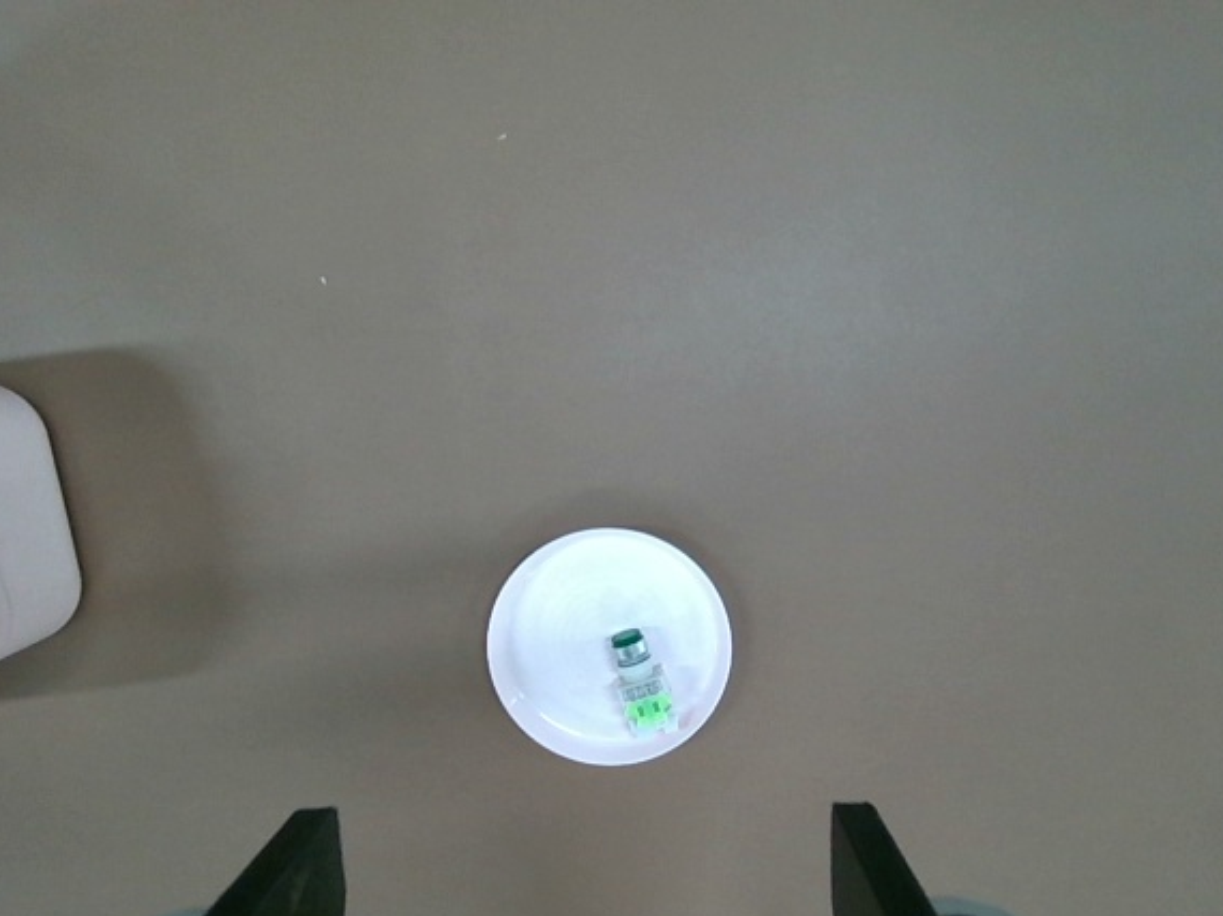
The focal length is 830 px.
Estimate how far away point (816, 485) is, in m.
0.62
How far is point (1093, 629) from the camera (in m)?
0.64
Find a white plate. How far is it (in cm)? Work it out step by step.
Position in the image: (591, 584)
Edge pixels: (488, 646), (730, 646)
Apparent span = 730 − 488 = 242 px
Physical span ≈ 18.4 cm
Depth = focal length × physical span ÷ apparent span = 830 × 18.4 ÷ 242 = 63.1 cm
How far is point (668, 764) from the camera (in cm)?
65.5
